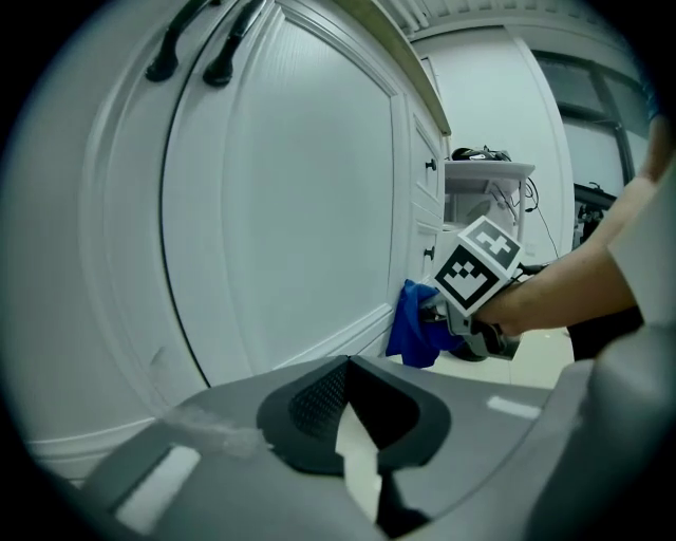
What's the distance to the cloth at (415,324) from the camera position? The cloth at (415,324) sits about 0.236 m away.
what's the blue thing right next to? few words The white cabinet's lower edge
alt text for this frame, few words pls Wrist view beside white cabinets
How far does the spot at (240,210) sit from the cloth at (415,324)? Around 0.266 m.
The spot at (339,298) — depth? It's 0.182 m away.
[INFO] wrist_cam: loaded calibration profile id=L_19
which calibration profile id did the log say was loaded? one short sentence The loaded calibration profile id was L_19.
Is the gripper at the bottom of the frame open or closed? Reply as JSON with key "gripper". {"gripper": "closed"}
